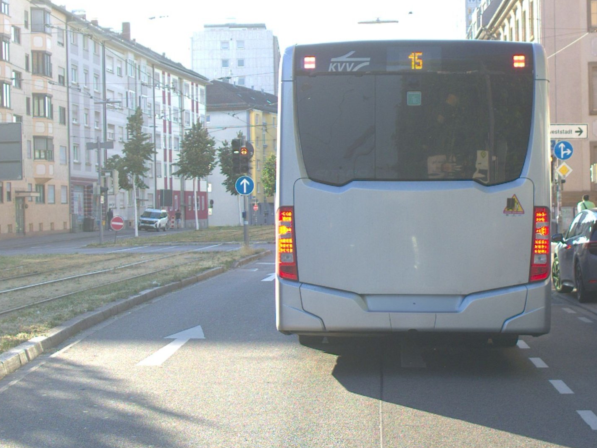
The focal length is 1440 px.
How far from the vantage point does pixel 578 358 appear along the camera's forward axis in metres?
15.2

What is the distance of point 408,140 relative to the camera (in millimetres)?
12907

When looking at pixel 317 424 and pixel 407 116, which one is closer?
pixel 317 424

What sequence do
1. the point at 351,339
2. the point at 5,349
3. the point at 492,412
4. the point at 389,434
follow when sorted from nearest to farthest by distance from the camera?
the point at 389,434, the point at 492,412, the point at 351,339, the point at 5,349

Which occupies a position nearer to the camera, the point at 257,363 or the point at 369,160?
the point at 369,160

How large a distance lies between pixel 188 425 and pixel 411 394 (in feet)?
8.04

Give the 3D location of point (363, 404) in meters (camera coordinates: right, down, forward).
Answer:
(0.52, 1.43, 11.50)

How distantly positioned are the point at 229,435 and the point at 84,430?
1061mm

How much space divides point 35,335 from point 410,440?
25.1 ft

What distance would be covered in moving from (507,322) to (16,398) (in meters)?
4.34

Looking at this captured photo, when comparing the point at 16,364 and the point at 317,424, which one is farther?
the point at 16,364

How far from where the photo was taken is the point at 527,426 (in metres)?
10.5

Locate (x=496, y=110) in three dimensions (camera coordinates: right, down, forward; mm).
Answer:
(1763, -1001, 12862)

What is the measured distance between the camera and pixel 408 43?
13.0 meters

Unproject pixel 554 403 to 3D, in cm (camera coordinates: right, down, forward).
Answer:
(210, 147, 1186)

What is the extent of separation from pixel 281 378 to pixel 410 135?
8.29 ft

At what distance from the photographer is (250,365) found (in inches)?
567

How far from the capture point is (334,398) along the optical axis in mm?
12033

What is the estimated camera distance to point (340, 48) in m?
13.0

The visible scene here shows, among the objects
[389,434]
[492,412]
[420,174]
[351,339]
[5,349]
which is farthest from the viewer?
[5,349]

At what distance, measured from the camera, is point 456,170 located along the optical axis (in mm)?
12898

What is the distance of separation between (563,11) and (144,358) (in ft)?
162

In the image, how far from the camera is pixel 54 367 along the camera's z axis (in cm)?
1423
